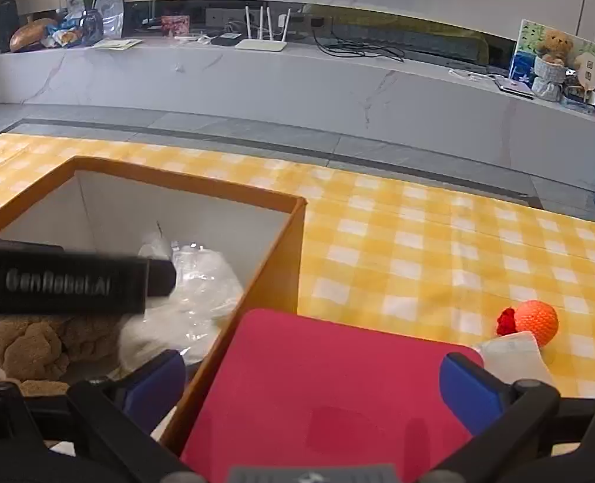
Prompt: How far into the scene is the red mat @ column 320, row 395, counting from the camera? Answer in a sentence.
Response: The distance from the camera to the red mat @ column 320, row 395 is 6.4 in.

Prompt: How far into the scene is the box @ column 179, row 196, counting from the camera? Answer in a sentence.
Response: The distance from the camera to the box @ column 179, row 196 is 12.4 in.

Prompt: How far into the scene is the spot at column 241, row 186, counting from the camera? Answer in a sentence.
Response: The distance from the camera to the spot at column 241, row 186 is 11.7 in.

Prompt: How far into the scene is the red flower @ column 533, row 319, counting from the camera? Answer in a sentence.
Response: The distance from the camera to the red flower @ column 533, row 319 is 12.1 in.

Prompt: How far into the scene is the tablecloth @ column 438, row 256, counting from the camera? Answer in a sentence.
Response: The distance from the camera to the tablecloth @ column 438, row 256 is 16.5 in.

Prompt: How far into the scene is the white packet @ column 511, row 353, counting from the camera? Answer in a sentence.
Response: The distance from the camera to the white packet @ column 511, row 353 is 10.4 in.

